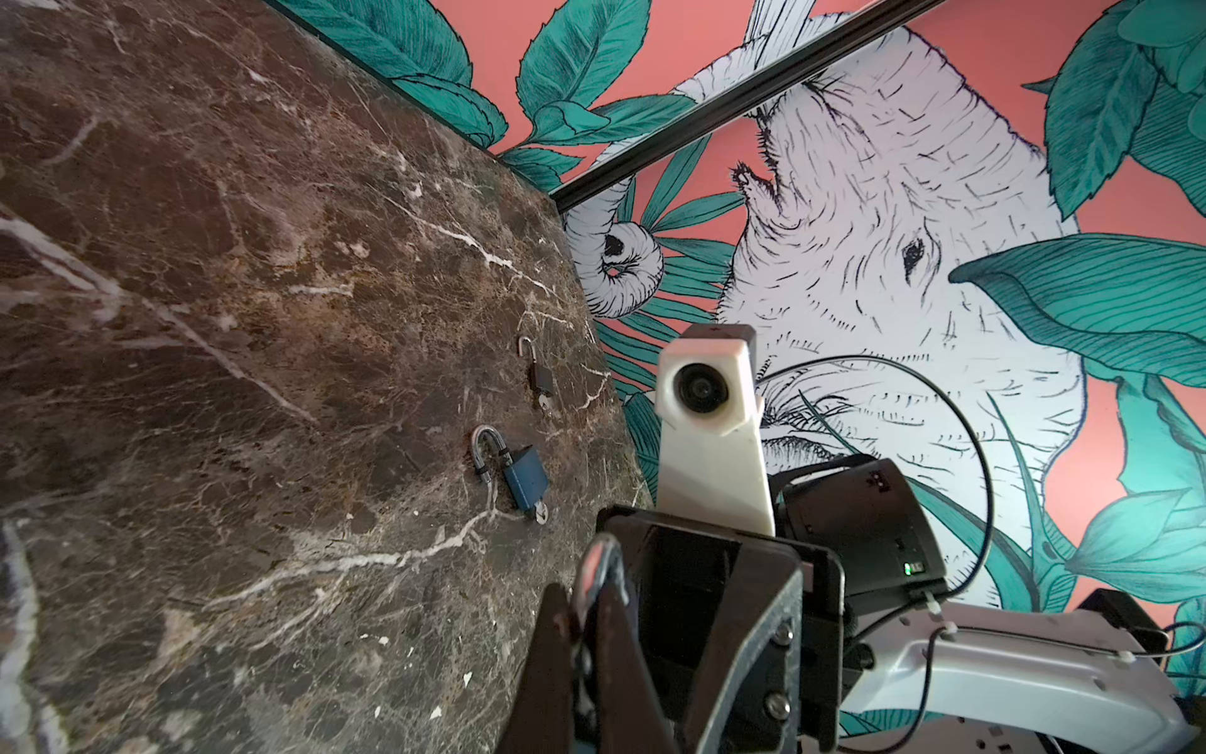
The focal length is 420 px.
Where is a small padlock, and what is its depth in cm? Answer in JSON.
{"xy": [537, 372], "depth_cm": 46.6}
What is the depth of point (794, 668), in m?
0.141
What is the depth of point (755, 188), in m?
0.693
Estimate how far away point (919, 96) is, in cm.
61.0
